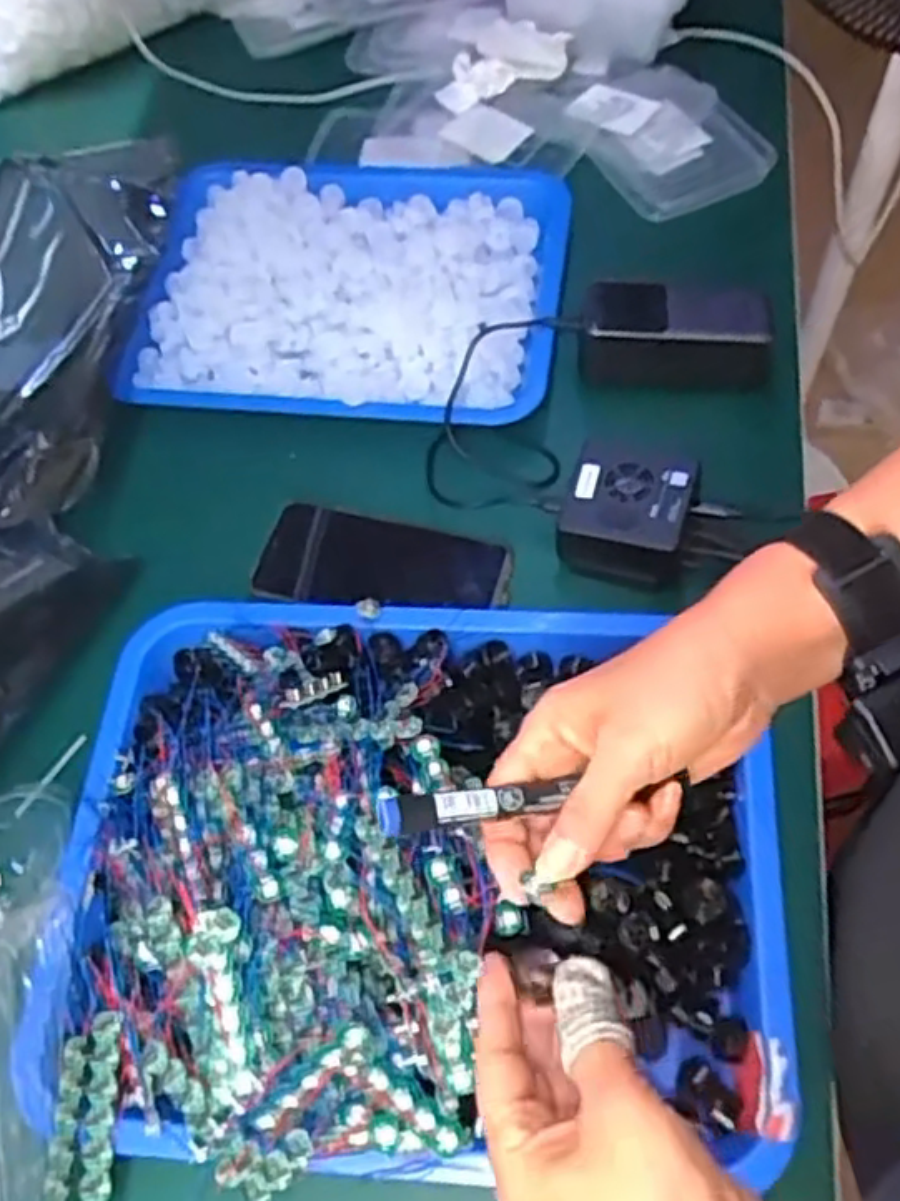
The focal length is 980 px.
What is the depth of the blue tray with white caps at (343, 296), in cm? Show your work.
Edge pixels: (149, 282), (557, 308)
Actual span across the view: about 30.7 cm
Span in pixels = sqrt((557 - 149)^2 + (308 - 282)^2) = 409 px
Depth = focal length * actual span / span in pixels = 980 * 30.7 / 409 = 73.6 cm
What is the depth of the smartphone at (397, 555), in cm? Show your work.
Edge pixels: (263, 547), (511, 570)
Actual span across the view: about 16.3 cm
Span in pixels = sqrt((511 - 263)^2 + (570 - 547)^2) = 249 px
Depth = focal length * actual span / span in pixels = 980 * 16.3 / 249 = 64.2 cm
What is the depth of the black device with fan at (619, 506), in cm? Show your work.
Edge pixels: (641, 447), (609, 580)
Actual span across the view: about 8.7 cm
Span in pixels = sqrt((641 - 609)^2 + (580 - 447)^2) = 137 px
Depth = focal length * actual span / span in pixels = 980 * 8.7 / 137 = 62.2 cm
